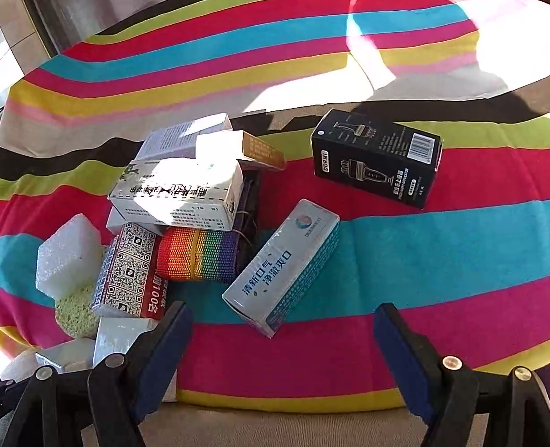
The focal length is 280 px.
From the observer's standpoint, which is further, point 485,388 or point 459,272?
point 459,272

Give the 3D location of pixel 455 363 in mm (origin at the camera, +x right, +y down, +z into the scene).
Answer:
(54, 42, 63)

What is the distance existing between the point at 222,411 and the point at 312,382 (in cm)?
5.2

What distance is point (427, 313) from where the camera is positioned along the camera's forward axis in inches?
5.01

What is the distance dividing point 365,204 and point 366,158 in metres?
0.03

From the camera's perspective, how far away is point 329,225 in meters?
0.14

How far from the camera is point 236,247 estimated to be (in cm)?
14.0

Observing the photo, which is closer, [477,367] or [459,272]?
[477,367]

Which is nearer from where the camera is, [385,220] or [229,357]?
[229,357]

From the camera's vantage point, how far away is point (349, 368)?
0.12 meters

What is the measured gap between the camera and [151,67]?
37.3 centimetres

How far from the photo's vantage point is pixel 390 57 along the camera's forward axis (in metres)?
0.29

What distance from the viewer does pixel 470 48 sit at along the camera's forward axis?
242 mm

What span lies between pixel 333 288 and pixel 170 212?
9.8 cm

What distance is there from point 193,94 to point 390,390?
38.6 centimetres

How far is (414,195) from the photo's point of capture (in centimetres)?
16.0

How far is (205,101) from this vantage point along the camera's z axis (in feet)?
1.06

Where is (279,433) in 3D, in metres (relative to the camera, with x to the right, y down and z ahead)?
(0.001, 0.104, 0.108)

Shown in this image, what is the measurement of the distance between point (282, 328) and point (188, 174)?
96mm

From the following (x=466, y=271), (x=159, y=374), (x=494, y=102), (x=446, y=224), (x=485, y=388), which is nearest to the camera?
(x=485, y=388)

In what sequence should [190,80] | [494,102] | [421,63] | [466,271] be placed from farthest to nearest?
[190,80]
[421,63]
[494,102]
[466,271]

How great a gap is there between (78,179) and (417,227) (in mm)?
320

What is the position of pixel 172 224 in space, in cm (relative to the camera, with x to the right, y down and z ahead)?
(-5.7, 0.0, 14.7)
